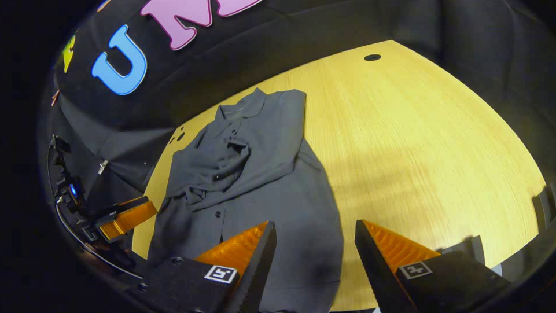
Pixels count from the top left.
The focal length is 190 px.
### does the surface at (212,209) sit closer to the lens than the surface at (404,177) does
nope

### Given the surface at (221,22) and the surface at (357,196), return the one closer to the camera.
surface at (357,196)

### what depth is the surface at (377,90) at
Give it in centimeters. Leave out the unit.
34.3

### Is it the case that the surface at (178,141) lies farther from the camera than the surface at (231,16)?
yep

